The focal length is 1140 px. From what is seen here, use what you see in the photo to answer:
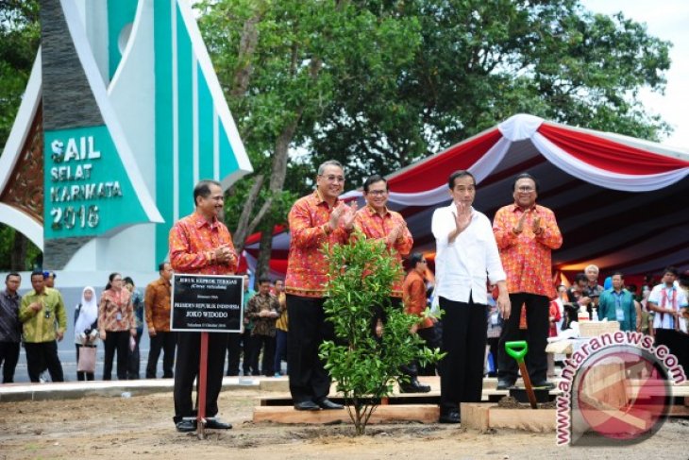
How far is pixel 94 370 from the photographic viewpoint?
16672 millimetres

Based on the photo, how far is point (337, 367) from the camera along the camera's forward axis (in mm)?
7840

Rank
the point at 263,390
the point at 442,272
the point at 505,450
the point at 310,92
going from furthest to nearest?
the point at 310,92
the point at 263,390
the point at 442,272
the point at 505,450

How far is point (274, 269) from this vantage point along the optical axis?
2897cm

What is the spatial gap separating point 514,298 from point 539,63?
22326mm

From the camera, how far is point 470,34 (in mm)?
29469

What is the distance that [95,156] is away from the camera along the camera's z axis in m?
18.3

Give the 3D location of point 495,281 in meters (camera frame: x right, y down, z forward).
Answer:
(1.11, 0.38, 8.42)

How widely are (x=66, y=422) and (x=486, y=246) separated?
14.4 feet

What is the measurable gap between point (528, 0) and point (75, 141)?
1606 cm

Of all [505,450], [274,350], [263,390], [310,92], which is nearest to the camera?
[505,450]

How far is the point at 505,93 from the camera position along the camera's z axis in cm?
2894

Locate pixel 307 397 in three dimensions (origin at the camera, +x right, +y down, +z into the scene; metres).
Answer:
(-0.29, 1.28, 8.73)

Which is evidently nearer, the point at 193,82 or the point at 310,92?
the point at 193,82

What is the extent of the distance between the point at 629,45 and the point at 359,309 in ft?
86.2

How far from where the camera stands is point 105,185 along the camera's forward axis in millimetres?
18219

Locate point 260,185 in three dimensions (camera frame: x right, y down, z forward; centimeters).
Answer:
(-191, -101, 2609)

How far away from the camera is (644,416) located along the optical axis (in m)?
7.55

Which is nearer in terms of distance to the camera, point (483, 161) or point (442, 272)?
point (442, 272)

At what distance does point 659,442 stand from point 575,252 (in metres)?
17.4

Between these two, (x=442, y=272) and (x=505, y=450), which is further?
(x=442, y=272)

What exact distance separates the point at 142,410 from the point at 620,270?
15.8 m

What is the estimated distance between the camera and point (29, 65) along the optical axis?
28203mm
